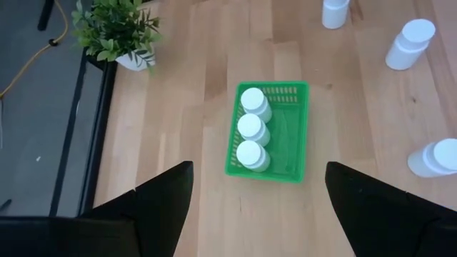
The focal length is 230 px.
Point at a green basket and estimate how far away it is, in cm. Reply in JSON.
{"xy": [286, 93], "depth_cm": 37.4}
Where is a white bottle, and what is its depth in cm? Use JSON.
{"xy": [411, 41], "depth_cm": 30.4}
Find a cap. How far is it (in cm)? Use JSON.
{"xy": [248, 150], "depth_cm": 33.0}
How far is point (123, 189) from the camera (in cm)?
46.6
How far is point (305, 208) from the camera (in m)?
0.352
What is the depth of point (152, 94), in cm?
51.5
